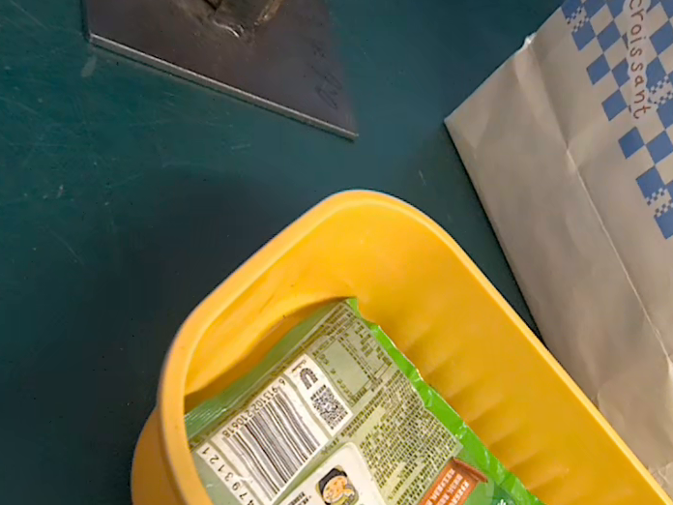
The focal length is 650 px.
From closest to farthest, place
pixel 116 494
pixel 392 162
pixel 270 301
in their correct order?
pixel 116 494
pixel 270 301
pixel 392 162

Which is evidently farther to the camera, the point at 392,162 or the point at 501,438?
the point at 392,162

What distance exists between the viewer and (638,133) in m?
0.33

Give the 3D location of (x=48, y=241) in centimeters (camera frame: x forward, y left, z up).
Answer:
(24.0, 9.6, 0.1)

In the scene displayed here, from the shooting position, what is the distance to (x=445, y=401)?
0.911ft

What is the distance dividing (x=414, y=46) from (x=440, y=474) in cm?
27.7

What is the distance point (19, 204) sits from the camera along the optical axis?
242 mm

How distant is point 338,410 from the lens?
0.806 feet

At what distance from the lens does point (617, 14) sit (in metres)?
0.34

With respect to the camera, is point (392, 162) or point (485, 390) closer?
point (485, 390)

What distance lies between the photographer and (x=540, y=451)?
0.888 ft

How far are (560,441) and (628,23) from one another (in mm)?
207

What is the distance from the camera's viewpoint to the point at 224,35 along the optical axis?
336mm

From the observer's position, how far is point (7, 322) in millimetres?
219

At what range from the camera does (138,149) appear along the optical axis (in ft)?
0.92

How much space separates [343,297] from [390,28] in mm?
219

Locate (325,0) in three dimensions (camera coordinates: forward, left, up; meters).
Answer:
(0.399, 0.003, 0.132)

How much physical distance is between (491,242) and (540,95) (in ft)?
0.28

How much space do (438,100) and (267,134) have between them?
149 millimetres

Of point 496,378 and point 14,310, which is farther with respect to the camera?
point 496,378

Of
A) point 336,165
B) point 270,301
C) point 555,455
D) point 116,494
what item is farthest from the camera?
point 336,165

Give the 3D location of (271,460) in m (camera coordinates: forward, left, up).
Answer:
(0.222, 0.021, -0.068)

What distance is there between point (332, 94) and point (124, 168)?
5.13 inches
